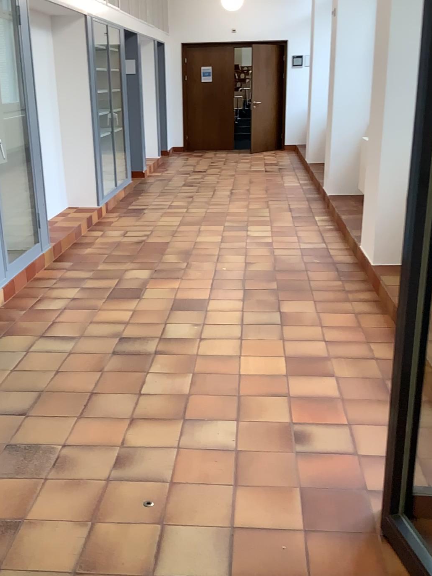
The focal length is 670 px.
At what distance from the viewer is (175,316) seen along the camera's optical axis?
4.41 meters

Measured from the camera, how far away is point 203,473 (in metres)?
2.66

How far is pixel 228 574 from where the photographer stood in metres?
2.11

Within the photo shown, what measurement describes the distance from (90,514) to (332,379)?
156cm

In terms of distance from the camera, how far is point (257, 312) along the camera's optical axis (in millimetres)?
4449

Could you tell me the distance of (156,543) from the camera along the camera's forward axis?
2252 millimetres

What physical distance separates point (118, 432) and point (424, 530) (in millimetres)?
1326

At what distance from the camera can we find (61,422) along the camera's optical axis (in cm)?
304

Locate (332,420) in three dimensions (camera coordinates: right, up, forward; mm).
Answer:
(532, -604, 3074)

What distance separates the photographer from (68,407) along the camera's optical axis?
3.19m

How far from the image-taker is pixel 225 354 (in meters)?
3.82

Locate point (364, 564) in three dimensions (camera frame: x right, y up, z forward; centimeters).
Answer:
(47, -89, 215)

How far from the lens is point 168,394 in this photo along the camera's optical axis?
10.9 feet

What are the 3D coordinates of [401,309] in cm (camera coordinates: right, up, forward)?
(57, -7, 208)
